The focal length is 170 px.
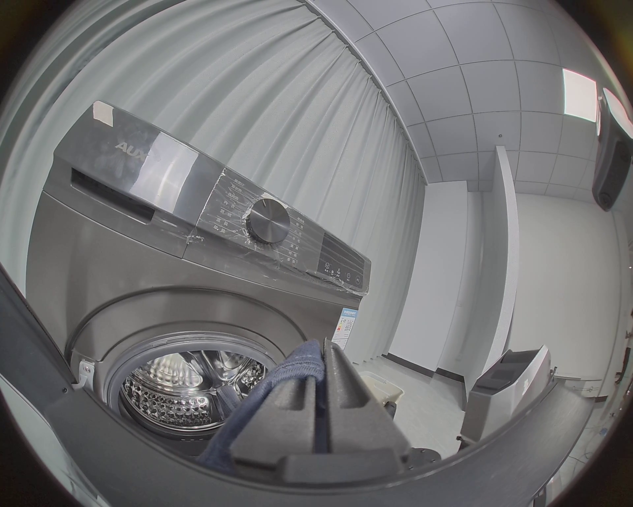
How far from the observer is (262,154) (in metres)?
0.731

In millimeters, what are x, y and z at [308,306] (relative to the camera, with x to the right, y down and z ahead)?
(-13, 94, 290)

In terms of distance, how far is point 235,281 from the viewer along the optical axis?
204 millimetres

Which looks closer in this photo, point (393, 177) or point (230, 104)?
point (230, 104)

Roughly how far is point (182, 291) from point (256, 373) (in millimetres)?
489

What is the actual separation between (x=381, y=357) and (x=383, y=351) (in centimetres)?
13.9

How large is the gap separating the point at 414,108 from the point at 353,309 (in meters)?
2.423

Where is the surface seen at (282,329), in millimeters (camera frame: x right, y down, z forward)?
(-57, 128, 268)

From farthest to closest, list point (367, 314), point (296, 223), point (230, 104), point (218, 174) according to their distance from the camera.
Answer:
point (367, 314) → point (230, 104) → point (296, 223) → point (218, 174)

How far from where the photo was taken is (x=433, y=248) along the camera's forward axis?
2208 mm

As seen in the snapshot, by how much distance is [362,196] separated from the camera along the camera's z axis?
1.294 m

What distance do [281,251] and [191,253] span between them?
11.6cm

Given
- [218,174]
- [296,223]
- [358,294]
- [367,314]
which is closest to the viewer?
[218,174]

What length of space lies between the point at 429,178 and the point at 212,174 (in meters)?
3.346

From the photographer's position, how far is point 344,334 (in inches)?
14.65

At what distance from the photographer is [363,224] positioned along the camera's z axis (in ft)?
4.366

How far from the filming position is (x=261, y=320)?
0.800 ft

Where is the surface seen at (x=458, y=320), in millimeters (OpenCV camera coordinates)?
(1884, 896, 1772)

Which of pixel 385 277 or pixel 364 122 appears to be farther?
pixel 385 277

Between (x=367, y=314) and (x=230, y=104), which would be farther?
(x=367, y=314)

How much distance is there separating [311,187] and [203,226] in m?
0.878

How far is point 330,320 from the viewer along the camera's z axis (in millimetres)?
332

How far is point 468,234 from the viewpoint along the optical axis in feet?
6.542
